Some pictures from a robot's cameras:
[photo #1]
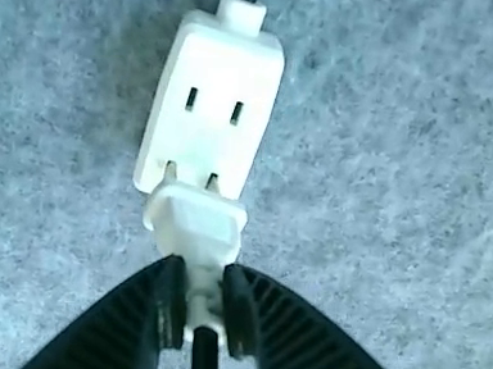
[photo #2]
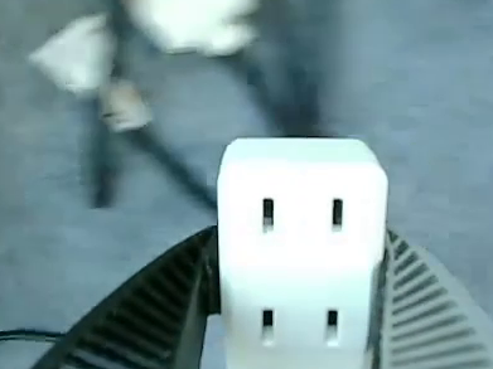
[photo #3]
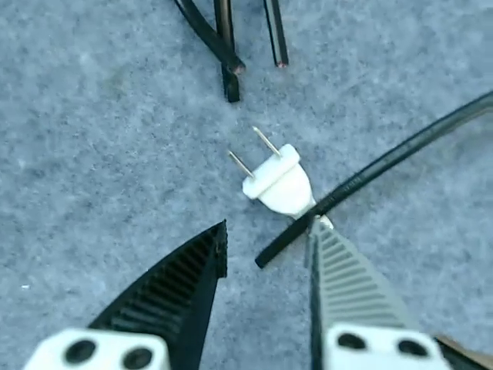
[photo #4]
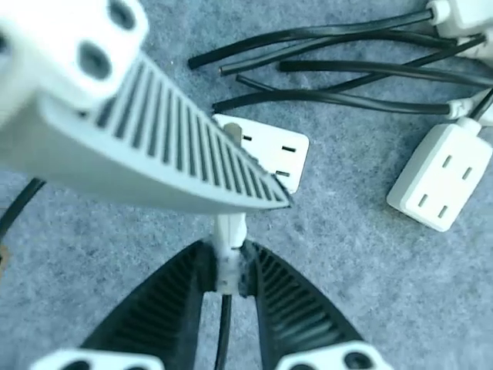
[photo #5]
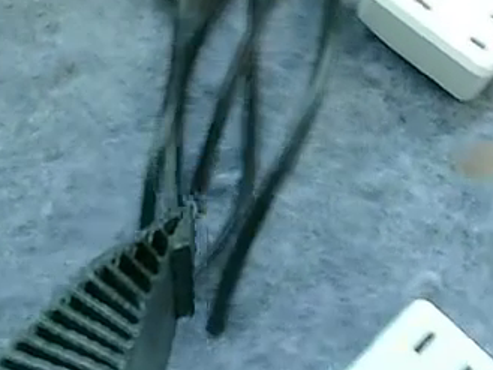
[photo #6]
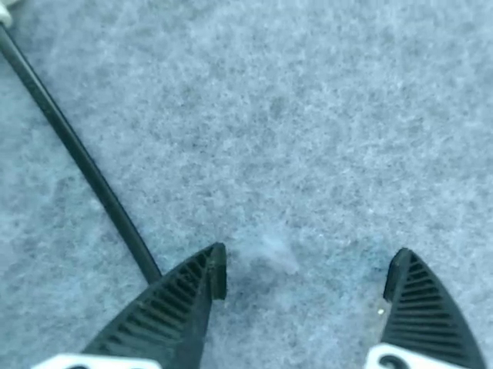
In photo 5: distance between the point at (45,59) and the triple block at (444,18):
13.7 cm.
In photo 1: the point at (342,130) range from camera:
17.0 cm.
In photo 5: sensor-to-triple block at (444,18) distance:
20.5 cm.
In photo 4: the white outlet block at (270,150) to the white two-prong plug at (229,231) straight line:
6.4 cm.
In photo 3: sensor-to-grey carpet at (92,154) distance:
13.9 cm.
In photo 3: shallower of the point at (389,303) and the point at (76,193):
The point at (389,303).
